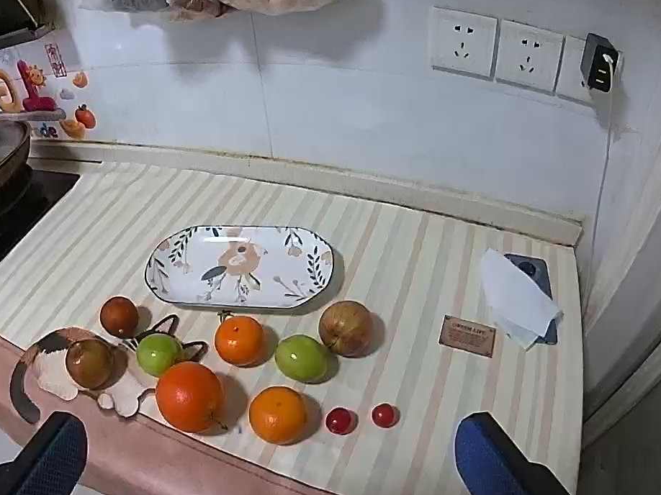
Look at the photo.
Is the width of the big orange located at (187, 392) smaller than 3 cm?
Answer:
nope
To get the big orange located at (187, 392) over to the brown label, would it have to go right or left in the image?
Answer:
right
On the image's horizontal axis, does the oval floral plate located at (207, 265) fall left or right of the brown label?
Answer:
left
Quick one: in the image, is the oval floral plate located at (207, 265) down or up from the big orange located at (187, 392)?
Answer:
up
